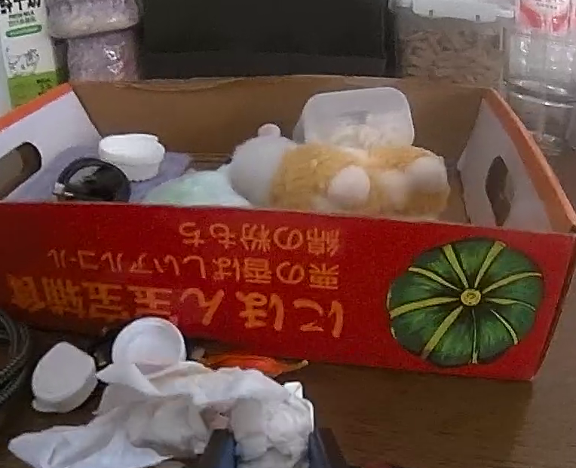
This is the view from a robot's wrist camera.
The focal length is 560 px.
**Question:** So how far away from us is pixel [92, 396] in this picture?
(A) 35.1 centimetres
(B) 21.0 centimetres
(C) 58.8 centimetres
**Answer:** B

**Question:** distance from camera to pixel [369, 194]?
(A) 43.3 centimetres
(B) 27.1 centimetres
(C) 17.0 centimetres
**Answer:** B

**Question:** What's the distance to pixel [130, 229] from the camera position?
(A) 99.9 centimetres
(B) 9.6 centimetres
(C) 45.8 centimetres
(D) 21.0 centimetres
**Answer:** D

**Question:** I'm checking: pixel [438, 375] further than 17 centimetres from the camera?
(A) No
(B) Yes
**Answer:** B

**Question:** the camera and pixel [19, 327] less than 10 centimetres apart?
(A) Yes
(B) No
**Answer:** B

